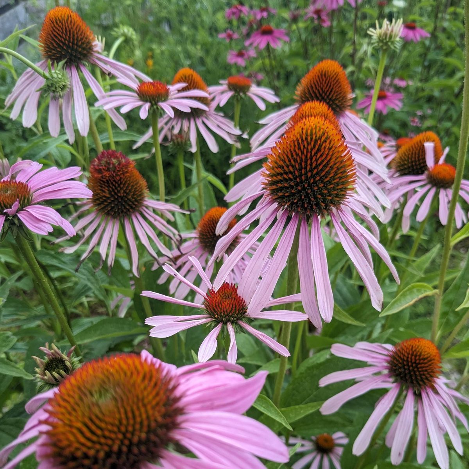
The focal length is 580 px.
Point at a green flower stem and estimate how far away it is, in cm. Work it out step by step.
Position in the image: (290, 305)
Edge pixels: (276, 405), (298, 224)
Size in the image = √((298 - 276)² + (405 - 224)²) = 182 px
True size ≈ 8.8 cm
Distance = focal length × true size / size in the image = 580 × 8.8 / 182 = 28.0 cm
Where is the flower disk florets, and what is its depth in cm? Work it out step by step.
Position in the image: (309, 169)
Edge pixels: (298, 213), (323, 118)
Size in the image = √((323 - 298)² + (213 - 118)²) = 98 px
True size ≈ 4.6 cm
Distance = focal length × true size / size in the image = 580 × 4.6 / 98 = 27.2 cm
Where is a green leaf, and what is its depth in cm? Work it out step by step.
Position in the image: (408, 298)
Edge pixels: (379, 314), (429, 286)
Size in the image = √((429 - 379)² + (314 - 286)²) = 57 px
True size ≈ 3.1 cm
Distance = focal length × true size / size in the image = 580 × 3.1 / 57 = 31.5 cm
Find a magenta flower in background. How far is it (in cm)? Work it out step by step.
Position in the image: (226, 308)
Edge pixels: (145, 319), (299, 299)
Size in the image = √((299 - 145)² + (319 - 299)²) = 155 px
True size ≈ 7.0 cm
Distance = focal length × true size / size in the image = 580 × 7.0 / 155 = 26.2 cm
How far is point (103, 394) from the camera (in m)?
0.199
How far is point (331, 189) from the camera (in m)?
0.272
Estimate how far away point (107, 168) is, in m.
0.344
